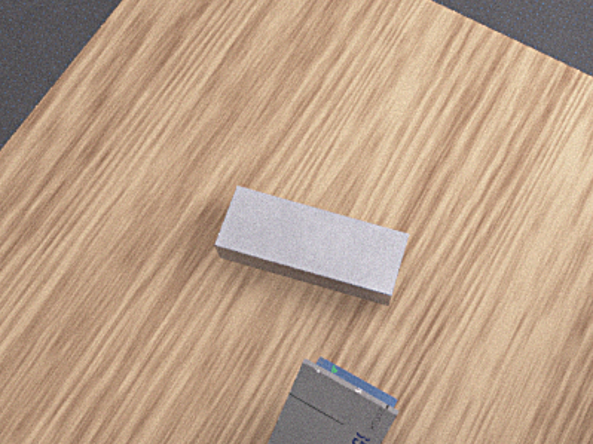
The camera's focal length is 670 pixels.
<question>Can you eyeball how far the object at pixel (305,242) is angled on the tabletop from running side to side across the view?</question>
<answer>18 degrees</answer>
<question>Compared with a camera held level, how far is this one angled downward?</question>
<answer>67 degrees</answer>
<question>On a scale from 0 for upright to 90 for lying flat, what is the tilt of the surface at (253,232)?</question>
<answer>90 degrees</answer>
